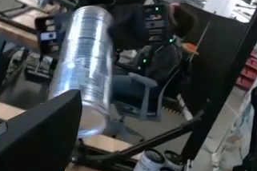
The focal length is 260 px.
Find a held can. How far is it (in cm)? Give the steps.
Position in the image: (85, 63)
Edges: (57, 66), (112, 75)
Span in pixels = √((112 - 57)² + (75 - 66)²) = 56 px
Real span ≈ 4.9 cm
Distance = focal length × real span / span in pixels = 260 × 4.9 / 56 = 22.8 cm
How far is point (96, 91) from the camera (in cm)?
21.4
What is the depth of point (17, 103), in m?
2.308
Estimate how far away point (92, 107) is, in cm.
20.5
